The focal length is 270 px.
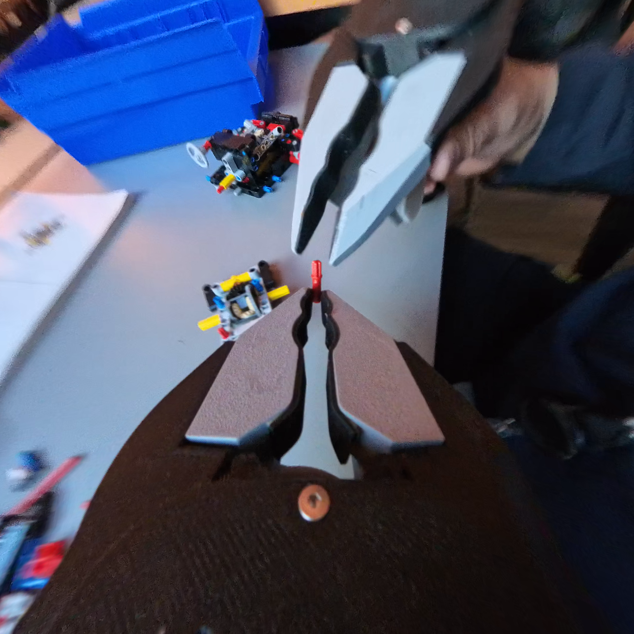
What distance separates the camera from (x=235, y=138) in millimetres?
253

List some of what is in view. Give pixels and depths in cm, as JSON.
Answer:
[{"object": "red pin", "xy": [316, 278], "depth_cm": 13.3}]

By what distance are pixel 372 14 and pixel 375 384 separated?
7.24 inches

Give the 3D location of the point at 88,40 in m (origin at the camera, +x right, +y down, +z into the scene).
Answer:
(-0.348, -0.420, 0.405)

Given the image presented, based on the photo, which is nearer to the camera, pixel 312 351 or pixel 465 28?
pixel 465 28

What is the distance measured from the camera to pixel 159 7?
0.380m

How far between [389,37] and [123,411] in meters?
0.282

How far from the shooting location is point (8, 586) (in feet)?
0.507

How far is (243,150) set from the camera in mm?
244

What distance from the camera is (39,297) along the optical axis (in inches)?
10.39

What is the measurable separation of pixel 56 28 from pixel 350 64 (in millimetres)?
524

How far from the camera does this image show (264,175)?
284mm

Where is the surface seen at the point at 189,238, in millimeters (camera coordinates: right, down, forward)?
(-131, -81, 275)

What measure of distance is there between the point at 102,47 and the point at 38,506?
0.608 metres

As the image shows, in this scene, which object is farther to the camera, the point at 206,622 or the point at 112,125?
the point at 112,125

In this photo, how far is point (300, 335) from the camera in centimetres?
10.4

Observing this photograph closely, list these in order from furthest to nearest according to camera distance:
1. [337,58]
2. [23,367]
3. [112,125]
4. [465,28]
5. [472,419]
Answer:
1. [112,125]
2. [23,367]
3. [337,58]
4. [465,28]
5. [472,419]

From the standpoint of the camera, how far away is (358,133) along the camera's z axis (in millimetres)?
141
